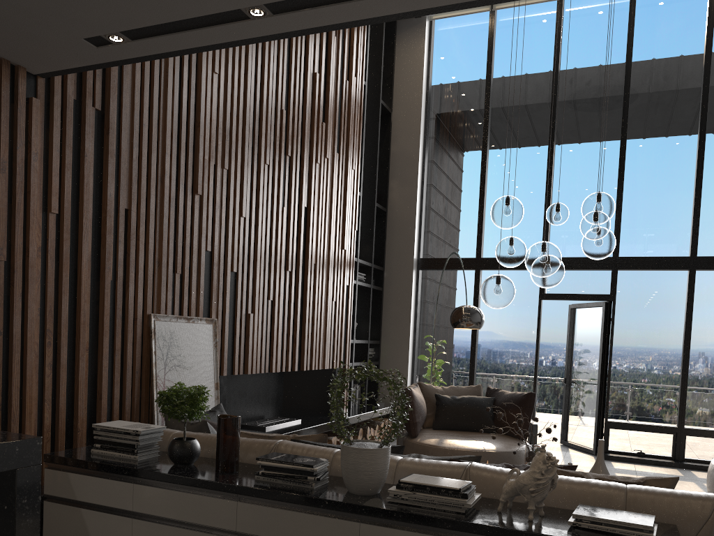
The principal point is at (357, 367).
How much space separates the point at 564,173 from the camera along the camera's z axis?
790 cm

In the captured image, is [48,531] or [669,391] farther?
[669,391]

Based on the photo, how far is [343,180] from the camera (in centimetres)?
674

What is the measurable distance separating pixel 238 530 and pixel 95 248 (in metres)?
2.01

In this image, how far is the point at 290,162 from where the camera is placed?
568 cm

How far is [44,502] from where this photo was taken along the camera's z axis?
309 centimetres

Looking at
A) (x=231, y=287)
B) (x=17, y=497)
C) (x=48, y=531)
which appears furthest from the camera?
(x=231, y=287)

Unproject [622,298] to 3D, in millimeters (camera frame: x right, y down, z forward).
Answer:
(3333, -867, 7668)

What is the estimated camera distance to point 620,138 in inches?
300

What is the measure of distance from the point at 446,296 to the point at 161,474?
631cm

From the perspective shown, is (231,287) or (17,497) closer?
(17,497)

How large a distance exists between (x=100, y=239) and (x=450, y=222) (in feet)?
18.8

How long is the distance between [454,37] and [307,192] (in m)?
4.10

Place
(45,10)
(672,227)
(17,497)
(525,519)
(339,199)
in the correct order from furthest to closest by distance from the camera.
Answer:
(672,227)
(339,199)
(45,10)
(525,519)
(17,497)

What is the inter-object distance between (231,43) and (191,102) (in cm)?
174

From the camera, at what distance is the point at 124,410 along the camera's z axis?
12.8ft

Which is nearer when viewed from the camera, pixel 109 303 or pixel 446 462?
pixel 446 462

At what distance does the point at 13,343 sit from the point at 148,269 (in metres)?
1.09

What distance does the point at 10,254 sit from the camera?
3120mm

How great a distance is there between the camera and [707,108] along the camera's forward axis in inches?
282

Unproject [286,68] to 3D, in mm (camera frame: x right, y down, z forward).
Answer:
(-634, -2700, 5522)

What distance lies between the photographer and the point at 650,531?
2.14 metres

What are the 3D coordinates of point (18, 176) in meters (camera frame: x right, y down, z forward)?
(-1.72, -0.97, 3.10)
